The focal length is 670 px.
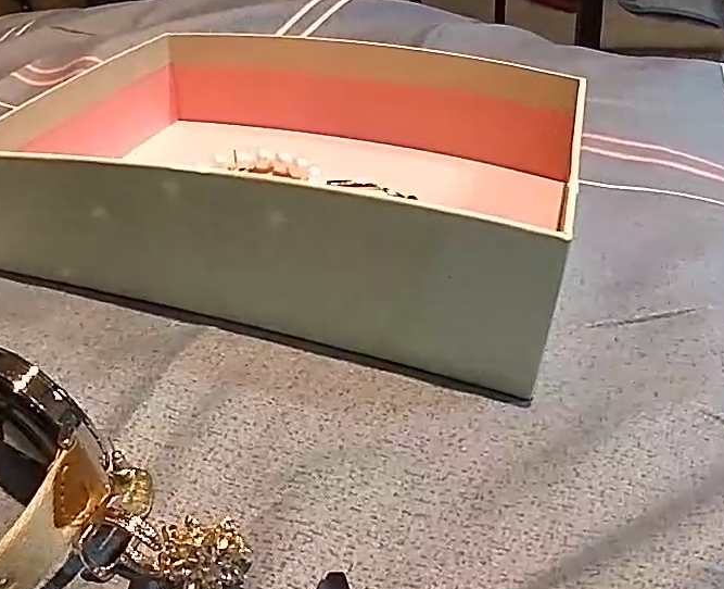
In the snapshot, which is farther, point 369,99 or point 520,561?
point 369,99

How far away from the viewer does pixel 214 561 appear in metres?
0.121

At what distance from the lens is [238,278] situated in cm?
18.3

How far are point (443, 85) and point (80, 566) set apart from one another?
0.778 ft

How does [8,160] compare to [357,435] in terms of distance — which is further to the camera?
[8,160]

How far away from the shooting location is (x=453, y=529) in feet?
0.441

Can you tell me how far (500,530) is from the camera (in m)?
0.133

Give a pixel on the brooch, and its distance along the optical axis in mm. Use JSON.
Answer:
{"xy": [204, 556], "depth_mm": 121}

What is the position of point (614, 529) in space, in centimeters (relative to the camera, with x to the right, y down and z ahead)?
(5.6, 4.7, 13.1)

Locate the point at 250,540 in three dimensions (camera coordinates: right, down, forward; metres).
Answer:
(-0.023, 0.051, 0.131)

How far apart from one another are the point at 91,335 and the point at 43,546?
88 millimetres

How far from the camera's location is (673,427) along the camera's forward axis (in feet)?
0.518

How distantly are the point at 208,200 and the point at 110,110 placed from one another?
5.58 inches

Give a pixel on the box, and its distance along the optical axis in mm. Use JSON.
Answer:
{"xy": [269, 263], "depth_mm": 177}

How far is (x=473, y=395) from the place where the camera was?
171 mm

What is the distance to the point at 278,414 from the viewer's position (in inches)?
6.40

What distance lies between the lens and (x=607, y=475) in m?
0.145

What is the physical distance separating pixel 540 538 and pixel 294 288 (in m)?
0.090

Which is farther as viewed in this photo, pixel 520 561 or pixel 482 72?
pixel 482 72
